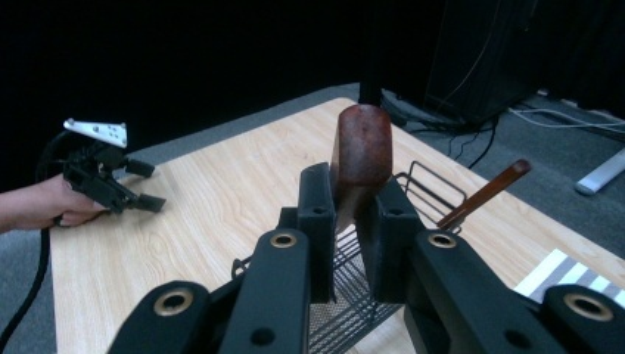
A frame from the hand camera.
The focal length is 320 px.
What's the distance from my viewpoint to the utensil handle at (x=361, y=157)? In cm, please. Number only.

7.5

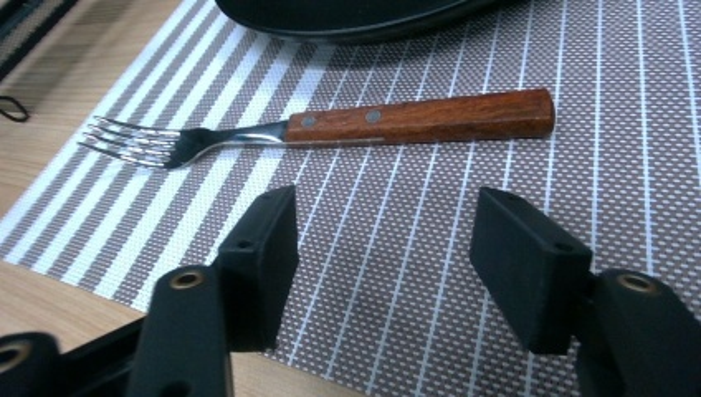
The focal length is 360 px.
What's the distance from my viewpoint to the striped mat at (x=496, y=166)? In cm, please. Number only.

12.2

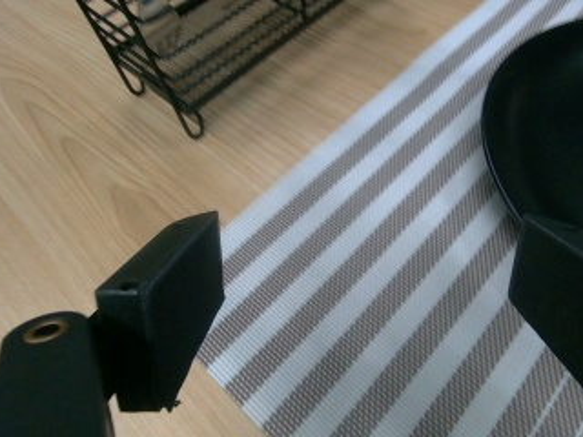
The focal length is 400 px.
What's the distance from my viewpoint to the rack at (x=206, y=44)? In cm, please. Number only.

29.4

